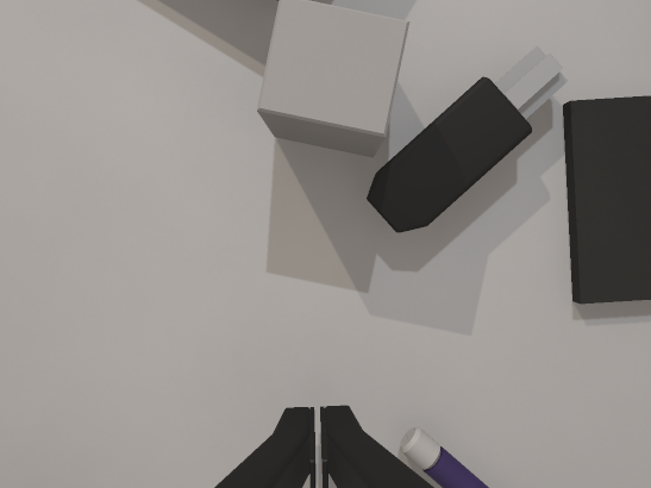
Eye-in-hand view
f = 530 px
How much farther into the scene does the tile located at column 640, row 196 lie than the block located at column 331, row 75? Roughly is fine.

About 3 cm

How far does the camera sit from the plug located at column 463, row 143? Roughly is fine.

About 13 cm

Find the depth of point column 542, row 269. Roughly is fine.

About 14 cm

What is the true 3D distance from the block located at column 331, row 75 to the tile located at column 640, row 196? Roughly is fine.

About 9 cm

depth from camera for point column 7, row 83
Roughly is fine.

About 14 cm

